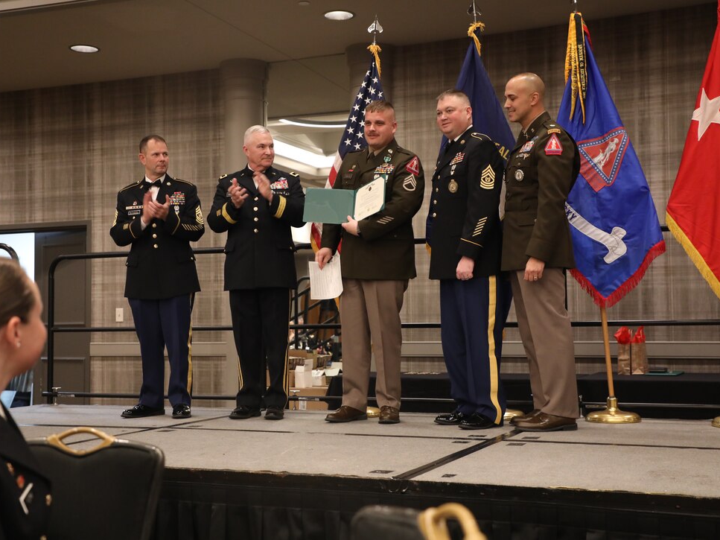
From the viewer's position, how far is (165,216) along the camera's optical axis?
4.20 m

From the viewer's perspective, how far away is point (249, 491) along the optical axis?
2.63m

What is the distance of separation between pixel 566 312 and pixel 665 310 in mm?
2746

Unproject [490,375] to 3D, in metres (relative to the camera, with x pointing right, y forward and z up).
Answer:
(0.56, 3.62, -0.45)

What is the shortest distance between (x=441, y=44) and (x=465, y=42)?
0.20 metres

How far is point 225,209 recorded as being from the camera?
13.3 ft

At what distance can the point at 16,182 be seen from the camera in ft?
26.7

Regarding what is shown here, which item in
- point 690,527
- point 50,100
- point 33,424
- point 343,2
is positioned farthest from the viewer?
point 50,100

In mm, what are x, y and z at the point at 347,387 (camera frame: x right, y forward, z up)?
(-59, 3936, -549)

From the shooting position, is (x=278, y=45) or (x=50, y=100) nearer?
(x=278, y=45)

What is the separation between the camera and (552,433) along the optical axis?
3.39m

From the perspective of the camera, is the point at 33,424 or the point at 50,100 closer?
the point at 33,424

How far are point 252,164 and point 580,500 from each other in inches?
98.4

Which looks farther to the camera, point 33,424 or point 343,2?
point 343,2

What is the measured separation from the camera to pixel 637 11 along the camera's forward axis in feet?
20.3

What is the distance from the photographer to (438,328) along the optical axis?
6614 millimetres

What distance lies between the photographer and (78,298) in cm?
794

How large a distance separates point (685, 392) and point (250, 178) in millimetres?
2843

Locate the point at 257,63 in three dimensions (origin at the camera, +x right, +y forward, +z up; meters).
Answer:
(-0.88, 7.27, 1.78)

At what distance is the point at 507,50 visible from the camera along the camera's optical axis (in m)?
6.59

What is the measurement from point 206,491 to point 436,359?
13.4 ft

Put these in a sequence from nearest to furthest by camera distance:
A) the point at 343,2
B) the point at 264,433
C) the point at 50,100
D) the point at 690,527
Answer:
the point at 690,527, the point at 264,433, the point at 343,2, the point at 50,100

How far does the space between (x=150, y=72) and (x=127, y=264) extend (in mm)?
3758
